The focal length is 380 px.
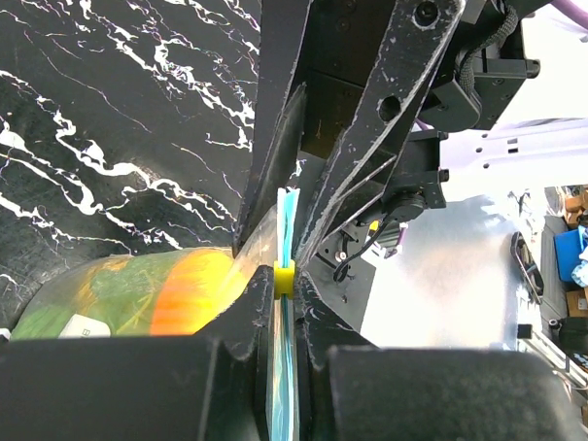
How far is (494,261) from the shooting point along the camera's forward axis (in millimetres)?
724

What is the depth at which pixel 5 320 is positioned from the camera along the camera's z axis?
278 mm

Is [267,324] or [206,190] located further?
[206,190]

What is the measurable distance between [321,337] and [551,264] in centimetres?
334.0

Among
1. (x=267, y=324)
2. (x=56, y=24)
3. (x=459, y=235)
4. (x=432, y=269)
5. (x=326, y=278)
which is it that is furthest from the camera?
(x=459, y=235)

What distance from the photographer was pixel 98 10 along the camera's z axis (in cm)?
37.4

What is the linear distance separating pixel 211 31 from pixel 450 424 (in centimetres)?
49.8

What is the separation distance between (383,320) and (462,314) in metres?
0.193

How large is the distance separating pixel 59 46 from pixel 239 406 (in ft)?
1.320

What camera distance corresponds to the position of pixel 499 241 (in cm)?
75.2

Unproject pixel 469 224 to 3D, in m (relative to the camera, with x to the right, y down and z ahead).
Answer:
(0.326, 0.008, 0.701)

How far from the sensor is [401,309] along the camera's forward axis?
53.9cm

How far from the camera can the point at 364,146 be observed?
0.146 meters

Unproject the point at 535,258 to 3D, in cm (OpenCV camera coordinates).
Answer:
(52.0, 8.3, 81.3)

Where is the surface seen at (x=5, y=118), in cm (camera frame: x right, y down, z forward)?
(-23.7, -8.4, 30.7)

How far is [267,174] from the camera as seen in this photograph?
0.158m

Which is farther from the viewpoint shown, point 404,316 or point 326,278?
point 404,316

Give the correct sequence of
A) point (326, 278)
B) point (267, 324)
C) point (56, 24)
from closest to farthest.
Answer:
point (267, 324), point (56, 24), point (326, 278)

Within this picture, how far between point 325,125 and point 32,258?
0.854ft

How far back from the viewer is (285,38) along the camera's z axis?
0.478ft

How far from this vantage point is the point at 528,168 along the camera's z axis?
13.85 inches

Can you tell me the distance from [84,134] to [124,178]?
0.051m

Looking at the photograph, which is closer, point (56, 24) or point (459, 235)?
point (56, 24)
